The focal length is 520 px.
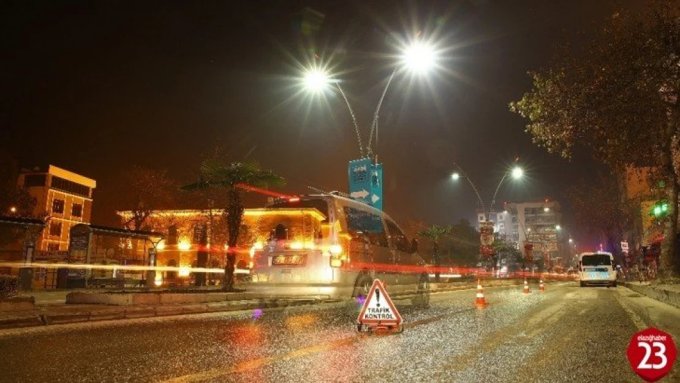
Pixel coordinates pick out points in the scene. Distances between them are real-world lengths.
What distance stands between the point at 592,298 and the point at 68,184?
73.2m

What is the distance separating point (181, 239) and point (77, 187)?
26308mm

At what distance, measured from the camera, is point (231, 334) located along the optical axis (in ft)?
25.0

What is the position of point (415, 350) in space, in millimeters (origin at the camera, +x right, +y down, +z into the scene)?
(898, 1891, 6156)

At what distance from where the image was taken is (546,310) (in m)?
11.9

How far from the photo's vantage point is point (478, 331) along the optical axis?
8.02 metres

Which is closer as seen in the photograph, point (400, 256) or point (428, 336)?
point (428, 336)

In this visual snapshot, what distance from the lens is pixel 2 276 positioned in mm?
9773

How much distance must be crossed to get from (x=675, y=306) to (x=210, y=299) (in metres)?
12.3

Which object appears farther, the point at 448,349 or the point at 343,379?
the point at 448,349

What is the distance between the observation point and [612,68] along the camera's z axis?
13.5 metres

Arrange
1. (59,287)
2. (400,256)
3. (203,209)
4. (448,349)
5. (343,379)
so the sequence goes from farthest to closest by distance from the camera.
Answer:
(203,209)
(59,287)
(400,256)
(448,349)
(343,379)

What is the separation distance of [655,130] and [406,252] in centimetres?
797

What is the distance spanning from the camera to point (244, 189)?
16.3 m

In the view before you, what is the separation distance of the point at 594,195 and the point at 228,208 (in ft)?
159

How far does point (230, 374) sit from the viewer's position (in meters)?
4.73

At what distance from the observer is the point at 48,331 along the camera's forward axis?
7.95 meters

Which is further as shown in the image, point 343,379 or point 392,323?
point 392,323

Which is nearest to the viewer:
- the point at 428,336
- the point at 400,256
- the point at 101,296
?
the point at 428,336

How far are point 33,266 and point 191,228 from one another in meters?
35.4

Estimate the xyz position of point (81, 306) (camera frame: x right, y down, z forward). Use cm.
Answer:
(-555, 246, 1112)

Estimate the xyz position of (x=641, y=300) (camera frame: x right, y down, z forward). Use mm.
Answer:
(9929, 3588, 17062)

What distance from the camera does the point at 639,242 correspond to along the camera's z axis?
203ft
